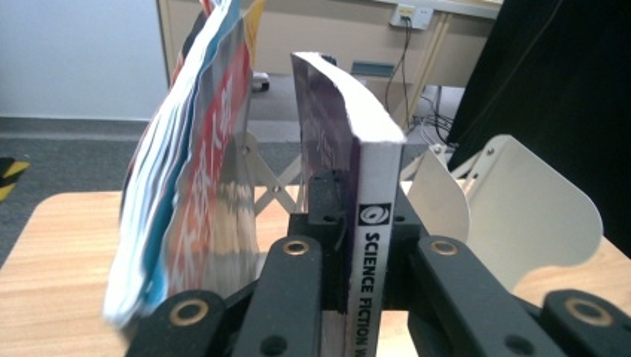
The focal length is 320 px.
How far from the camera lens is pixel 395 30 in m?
1.443

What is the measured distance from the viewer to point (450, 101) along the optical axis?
206.0cm

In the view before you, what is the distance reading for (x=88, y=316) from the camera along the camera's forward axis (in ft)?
0.982

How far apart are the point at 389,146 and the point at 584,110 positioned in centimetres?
154.0

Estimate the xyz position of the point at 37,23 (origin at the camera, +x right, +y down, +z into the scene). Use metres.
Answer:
(-0.986, -0.552, 1.138)

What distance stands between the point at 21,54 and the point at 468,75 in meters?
1.960

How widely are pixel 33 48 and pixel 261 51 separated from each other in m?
0.838

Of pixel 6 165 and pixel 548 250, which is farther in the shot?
pixel 6 165

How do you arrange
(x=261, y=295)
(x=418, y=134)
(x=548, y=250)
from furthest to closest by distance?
(x=418, y=134) > (x=548, y=250) > (x=261, y=295)

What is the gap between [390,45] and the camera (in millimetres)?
1488

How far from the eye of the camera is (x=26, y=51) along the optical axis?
3.914 ft

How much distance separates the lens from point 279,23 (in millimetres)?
1325

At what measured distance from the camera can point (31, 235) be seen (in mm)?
351

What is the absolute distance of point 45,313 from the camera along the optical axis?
0.295 meters

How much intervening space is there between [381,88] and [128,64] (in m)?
1.147

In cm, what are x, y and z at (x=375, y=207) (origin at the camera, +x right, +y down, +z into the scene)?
(1.2, 0.6, 6.6)

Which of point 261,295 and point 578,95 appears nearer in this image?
point 261,295
